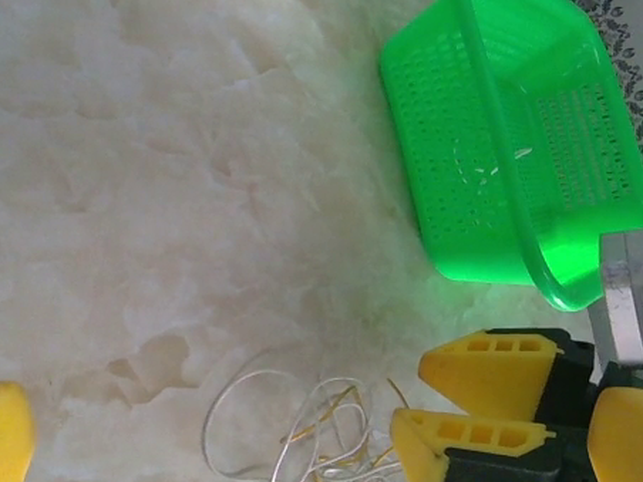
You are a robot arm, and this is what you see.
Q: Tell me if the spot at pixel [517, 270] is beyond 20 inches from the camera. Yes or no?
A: no
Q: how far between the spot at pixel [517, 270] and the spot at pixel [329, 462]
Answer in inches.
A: ~6.6 inches
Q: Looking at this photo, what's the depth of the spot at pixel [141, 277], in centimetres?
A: ~24.9 centimetres
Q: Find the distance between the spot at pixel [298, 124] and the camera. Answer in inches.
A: ~13.8 inches
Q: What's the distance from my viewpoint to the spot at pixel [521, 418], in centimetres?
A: ~26.8 centimetres
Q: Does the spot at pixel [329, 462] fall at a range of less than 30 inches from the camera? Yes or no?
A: yes
